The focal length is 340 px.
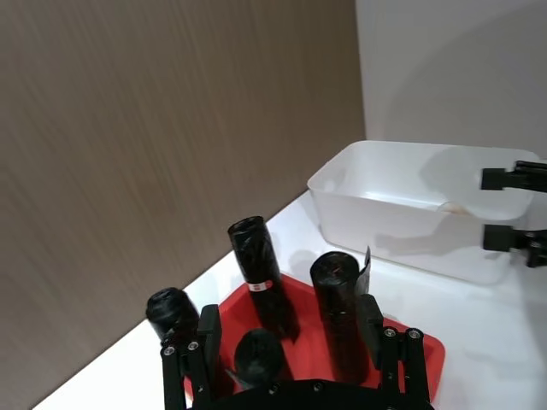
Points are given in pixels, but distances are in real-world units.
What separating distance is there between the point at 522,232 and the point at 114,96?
18.06 inches

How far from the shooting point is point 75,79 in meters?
0.40

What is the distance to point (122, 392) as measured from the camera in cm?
43.0

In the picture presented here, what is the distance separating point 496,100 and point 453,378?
56.3cm

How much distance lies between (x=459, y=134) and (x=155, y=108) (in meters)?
0.64

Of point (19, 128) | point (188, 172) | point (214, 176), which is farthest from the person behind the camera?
point (214, 176)

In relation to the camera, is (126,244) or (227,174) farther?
(227,174)

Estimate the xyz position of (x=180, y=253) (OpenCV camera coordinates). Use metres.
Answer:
(-0.156, 0.087, 0.558)

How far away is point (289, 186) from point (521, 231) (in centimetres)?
52.0

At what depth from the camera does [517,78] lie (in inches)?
24.84

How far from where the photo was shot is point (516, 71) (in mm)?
627

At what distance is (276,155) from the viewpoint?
677 millimetres

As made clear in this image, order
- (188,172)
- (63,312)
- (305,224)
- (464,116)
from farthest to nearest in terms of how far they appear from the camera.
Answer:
1. (464,116)
2. (305,224)
3. (188,172)
4. (63,312)

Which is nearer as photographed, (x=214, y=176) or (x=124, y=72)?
(x=124, y=72)

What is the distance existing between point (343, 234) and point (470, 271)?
0.19 meters

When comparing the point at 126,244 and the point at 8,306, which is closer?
the point at 8,306

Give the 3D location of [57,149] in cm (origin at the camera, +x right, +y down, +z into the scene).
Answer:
(-26.1, -6.1, 40.1)

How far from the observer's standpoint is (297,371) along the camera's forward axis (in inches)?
15.86

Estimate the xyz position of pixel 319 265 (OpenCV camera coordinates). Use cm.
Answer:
(4.0, 6.0, 31.0)

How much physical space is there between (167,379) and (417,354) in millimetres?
117

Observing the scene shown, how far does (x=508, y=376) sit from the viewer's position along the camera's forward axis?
1.137 ft

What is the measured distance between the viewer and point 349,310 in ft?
1.00

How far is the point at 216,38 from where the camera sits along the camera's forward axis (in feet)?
1.72
